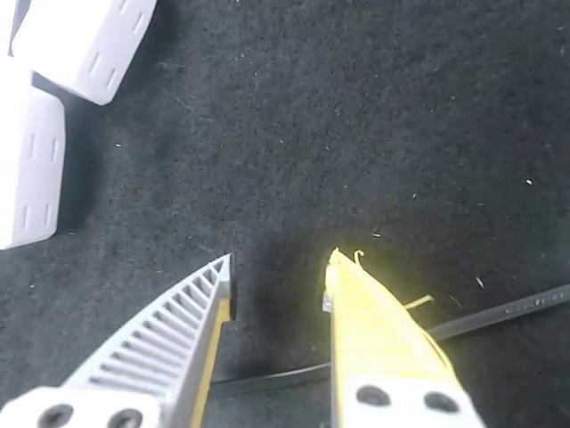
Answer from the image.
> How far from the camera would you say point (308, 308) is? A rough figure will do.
Around 14 centimeters
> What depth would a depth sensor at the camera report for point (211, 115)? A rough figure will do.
Around 15 centimeters
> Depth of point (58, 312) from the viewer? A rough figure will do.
Around 14 centimeters
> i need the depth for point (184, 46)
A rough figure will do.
Around 15 centimeters
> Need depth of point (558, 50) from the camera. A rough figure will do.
Around 14 centimeters
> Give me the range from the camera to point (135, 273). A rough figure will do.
Around 14 centimeters
